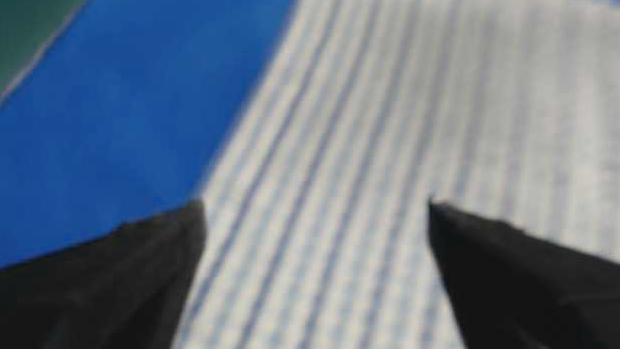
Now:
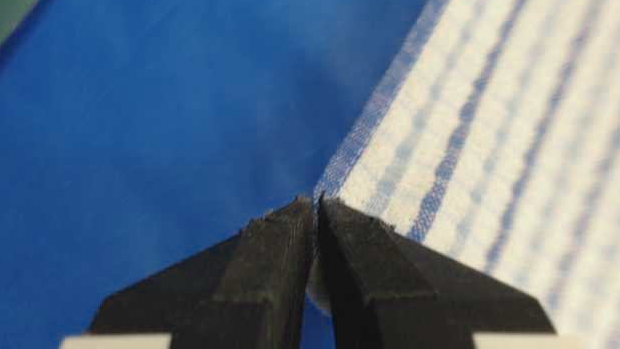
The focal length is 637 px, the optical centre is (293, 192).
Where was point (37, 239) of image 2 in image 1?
out of view
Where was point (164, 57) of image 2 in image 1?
[40, 172]
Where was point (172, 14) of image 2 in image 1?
[46, 145]
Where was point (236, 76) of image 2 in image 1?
[91, 182]
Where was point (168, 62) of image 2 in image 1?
[42, 175]
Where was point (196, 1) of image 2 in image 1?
[64, 136]
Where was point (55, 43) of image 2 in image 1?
out of view
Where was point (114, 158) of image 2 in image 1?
[0, 240]
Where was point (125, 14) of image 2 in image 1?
[12, 146]
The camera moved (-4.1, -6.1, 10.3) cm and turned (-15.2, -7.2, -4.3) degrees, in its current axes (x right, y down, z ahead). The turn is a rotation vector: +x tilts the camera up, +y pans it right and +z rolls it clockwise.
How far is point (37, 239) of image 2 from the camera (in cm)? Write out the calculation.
In image 1: out of view, so can't triangulate
Estimated depth ≈ 22.1 cm
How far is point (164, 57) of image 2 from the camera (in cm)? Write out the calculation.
In image 1: (40, 172)
Lens distortion: small
Corrected for the turn = (40, 172) rotated by (15.2, 7.2, 4.3) degrees = (128, -15)
Disparity in y = -15 - 57 = -72 px
Pixels from centre = -15 - 192 = -207 px
Depth = (focal length * move down - pixels from centre * move ahead) / disparity = (637 * (-6.1) - (-207) * 10.3) / (-72) = (-3885.7 - (-2132.1)) / (-72) = -1753.6 / (-72) = 24.4 cm
